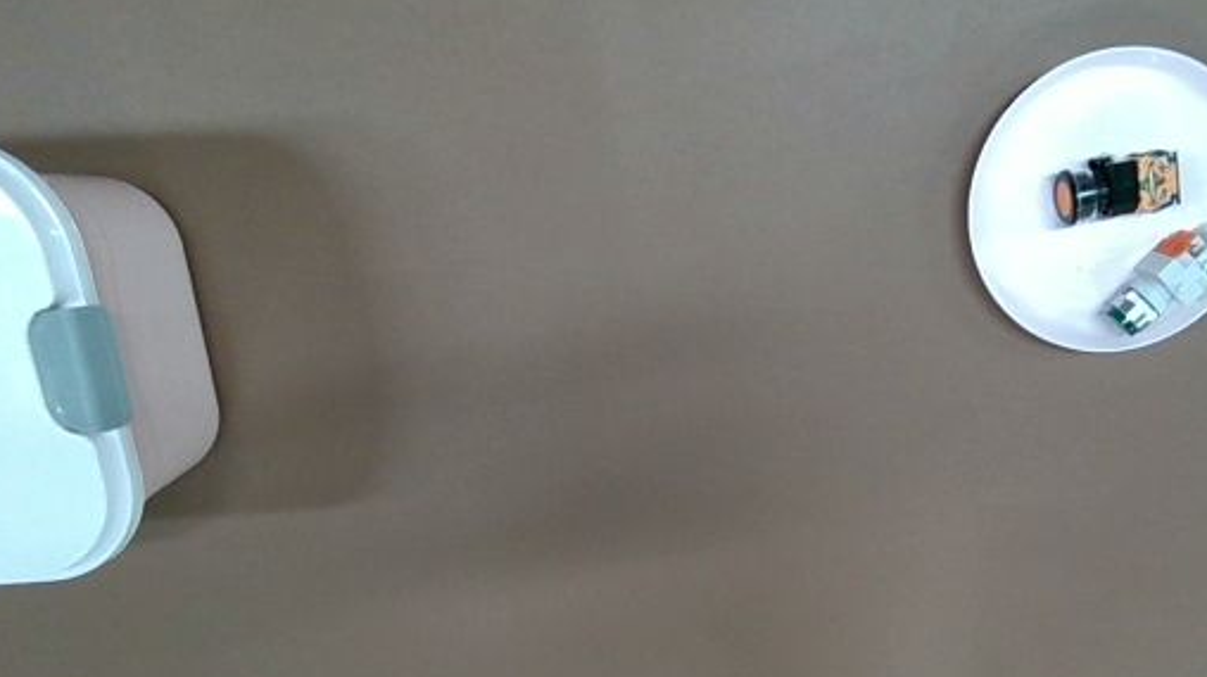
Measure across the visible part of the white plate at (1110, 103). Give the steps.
Real size ~ 18.3 cm
Edge pixels: (1117, 48), (1117, 350)
Size in the image = 350 - 48 = 302 px
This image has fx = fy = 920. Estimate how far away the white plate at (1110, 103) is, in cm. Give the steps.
Depth = focal length * real size / size in the image = 920 * 18.3 / 302 = 55.7 cm
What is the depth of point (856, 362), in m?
0.616
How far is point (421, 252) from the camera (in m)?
0.601
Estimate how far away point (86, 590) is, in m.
0.677
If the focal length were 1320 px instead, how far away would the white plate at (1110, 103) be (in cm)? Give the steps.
Depth = focal length * real size / size in the image = 1320 * 18.3 / 302 = 80.0 cm
